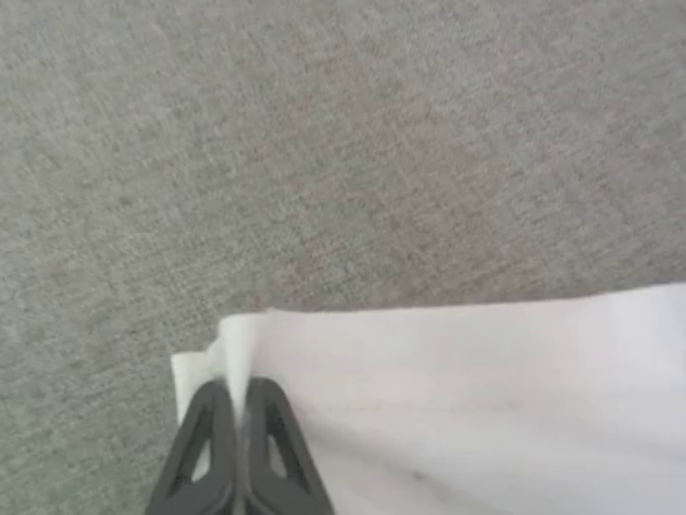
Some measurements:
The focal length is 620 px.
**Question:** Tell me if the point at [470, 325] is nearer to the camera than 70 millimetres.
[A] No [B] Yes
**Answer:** [A]

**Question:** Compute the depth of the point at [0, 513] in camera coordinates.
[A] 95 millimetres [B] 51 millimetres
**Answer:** [A]

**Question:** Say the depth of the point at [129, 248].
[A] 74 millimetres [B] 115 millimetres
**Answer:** [B]

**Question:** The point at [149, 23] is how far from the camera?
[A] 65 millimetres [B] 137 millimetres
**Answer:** [B]

